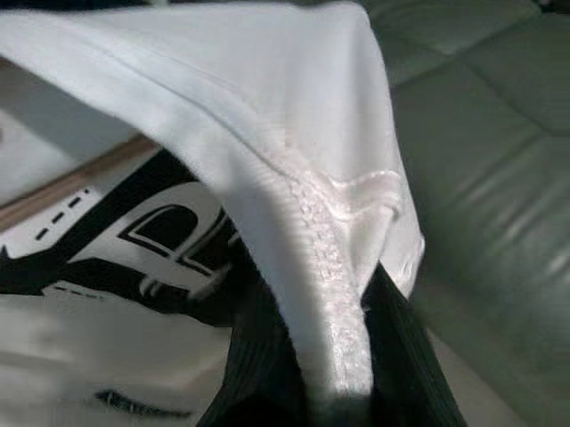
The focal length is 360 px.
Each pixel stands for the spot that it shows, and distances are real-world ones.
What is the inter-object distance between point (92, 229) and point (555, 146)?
18.96 inches

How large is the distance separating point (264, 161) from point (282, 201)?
0.01 meters

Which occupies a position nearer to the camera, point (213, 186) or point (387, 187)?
point (213, 186)

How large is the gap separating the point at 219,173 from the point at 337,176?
0.103ft

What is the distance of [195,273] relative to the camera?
0.792 ft

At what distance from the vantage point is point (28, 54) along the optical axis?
0.265ft

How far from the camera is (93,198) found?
0.530 feet

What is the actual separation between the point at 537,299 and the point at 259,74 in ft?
1.23

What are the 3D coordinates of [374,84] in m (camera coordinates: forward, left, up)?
(0.123, -0.030, 0.042)

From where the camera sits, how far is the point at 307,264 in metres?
0.06

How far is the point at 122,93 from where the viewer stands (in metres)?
0.08

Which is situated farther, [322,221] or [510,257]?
[510,257]

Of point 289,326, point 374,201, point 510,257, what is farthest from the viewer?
point 510,257

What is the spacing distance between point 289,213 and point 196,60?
49 millimetres

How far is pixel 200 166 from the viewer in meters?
0.07

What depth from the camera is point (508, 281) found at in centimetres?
36.1

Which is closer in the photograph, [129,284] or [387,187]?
[387,187]

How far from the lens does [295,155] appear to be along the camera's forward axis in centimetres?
7.6

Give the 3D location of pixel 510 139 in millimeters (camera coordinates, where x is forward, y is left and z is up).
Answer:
(420, -263, 82)

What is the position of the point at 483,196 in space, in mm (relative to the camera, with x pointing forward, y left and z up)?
(382, -209, 14)

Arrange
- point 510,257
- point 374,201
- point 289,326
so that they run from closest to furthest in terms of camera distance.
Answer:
point 289,326 < point 374,201 < point 510,257

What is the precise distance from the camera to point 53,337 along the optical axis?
221 millimetres

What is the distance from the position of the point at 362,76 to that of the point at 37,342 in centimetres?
23.9
